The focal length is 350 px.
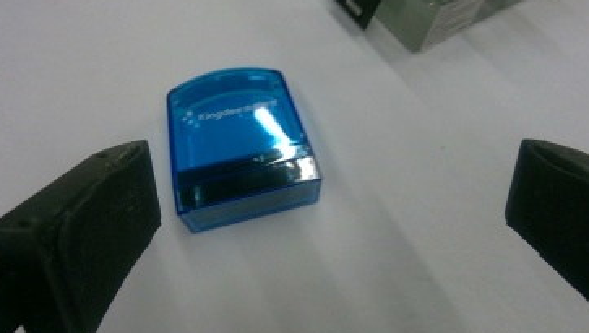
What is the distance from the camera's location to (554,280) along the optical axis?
12.2 centimetres

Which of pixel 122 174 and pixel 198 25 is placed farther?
pixel 198 25

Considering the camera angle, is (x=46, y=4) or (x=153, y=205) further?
(x=46, y=4)

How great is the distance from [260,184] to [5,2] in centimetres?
17.8

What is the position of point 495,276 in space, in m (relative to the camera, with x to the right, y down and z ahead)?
(0.071, 0.039, 0.122)

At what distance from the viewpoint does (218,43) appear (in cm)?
17.3

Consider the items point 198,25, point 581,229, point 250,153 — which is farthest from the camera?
point 198,25

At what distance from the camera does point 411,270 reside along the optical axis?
4.87 inches

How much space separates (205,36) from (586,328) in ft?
0.637

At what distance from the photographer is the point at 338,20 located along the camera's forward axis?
0.600 feet

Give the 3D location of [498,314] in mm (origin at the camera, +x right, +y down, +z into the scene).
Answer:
(69, 50, 116)

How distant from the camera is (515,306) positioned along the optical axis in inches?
4.62

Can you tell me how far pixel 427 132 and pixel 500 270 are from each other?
0.061 metres

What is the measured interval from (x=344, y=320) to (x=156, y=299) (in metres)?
0.063

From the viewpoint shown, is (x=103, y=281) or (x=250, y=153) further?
(x=250, y=153)

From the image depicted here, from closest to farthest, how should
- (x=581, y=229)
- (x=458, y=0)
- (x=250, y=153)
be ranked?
(x=581, y=229) → (x=250, y=153) → (x=458, y=0)

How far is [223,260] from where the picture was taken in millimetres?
126

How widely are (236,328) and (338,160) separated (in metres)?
0.072

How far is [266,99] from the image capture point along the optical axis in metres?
0.137

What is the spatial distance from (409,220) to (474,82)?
0.269 feet

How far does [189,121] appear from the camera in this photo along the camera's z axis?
0.437 ft

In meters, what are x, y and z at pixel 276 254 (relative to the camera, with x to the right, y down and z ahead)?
(-0.006, 0.031, 0.127)

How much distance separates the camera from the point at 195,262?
0.125 metres
